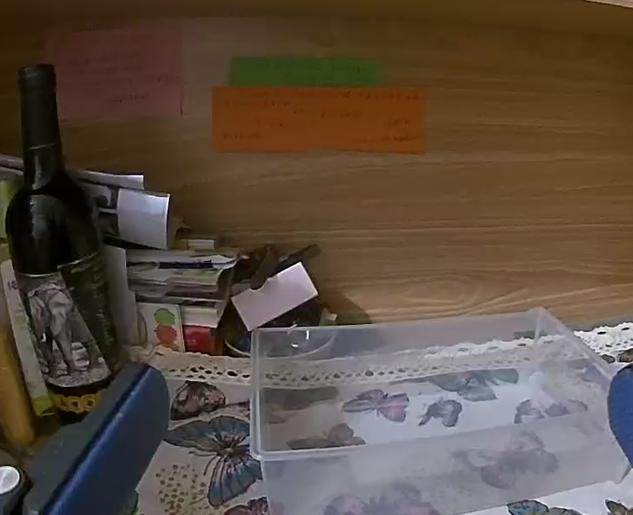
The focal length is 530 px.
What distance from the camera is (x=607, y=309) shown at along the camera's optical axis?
23.01 inches

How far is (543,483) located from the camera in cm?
31.5

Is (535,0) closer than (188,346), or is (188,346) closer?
(535,0)

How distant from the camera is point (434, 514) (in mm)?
314

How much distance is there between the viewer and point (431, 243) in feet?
1.78

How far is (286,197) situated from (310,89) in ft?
0.35

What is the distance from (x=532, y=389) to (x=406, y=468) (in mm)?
213

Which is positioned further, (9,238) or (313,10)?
(313,10)

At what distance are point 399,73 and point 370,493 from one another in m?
0.37

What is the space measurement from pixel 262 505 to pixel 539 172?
425 mm

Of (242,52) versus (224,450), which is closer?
(224,450)

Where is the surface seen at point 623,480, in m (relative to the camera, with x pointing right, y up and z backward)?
(0.219, -0.171, -0.320)

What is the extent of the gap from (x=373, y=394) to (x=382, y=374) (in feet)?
0.11

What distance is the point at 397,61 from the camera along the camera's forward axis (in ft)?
1.57

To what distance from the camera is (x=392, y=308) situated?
56.2 cm

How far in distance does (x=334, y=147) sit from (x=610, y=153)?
1.026 feet

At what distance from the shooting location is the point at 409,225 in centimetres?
53.5

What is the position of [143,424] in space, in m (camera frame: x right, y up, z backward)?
(-0.035, -0.033, -0.098)

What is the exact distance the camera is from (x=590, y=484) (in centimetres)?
32.2

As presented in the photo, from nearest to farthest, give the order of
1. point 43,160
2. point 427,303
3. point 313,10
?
point 43,160
point 313,10
point 427,303

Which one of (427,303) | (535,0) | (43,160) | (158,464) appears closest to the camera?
(535,0)

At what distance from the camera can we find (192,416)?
41.4 centimetres

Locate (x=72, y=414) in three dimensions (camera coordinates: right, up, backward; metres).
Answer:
(-0.184, -0.118, -0.356)
